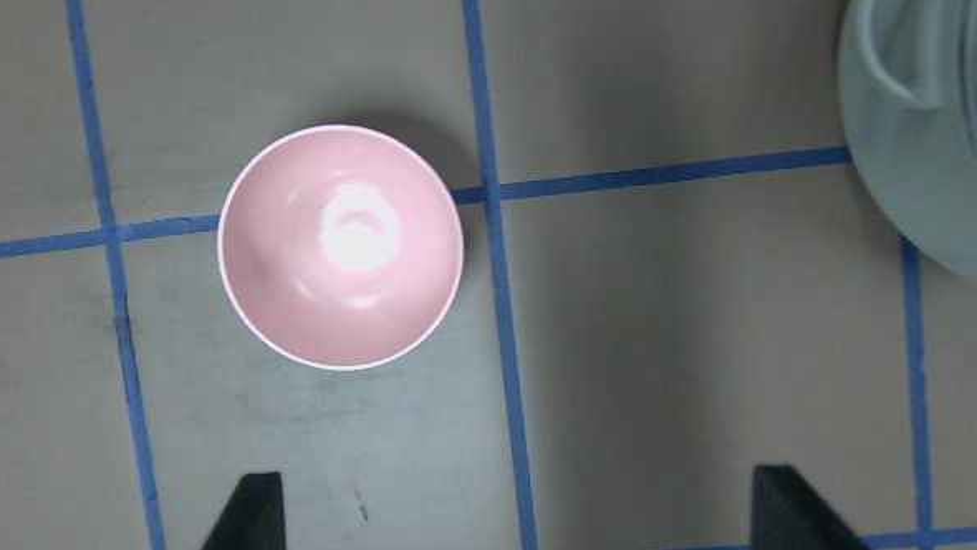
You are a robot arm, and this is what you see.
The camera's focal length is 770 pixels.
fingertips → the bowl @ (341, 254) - 31.6 centimeters
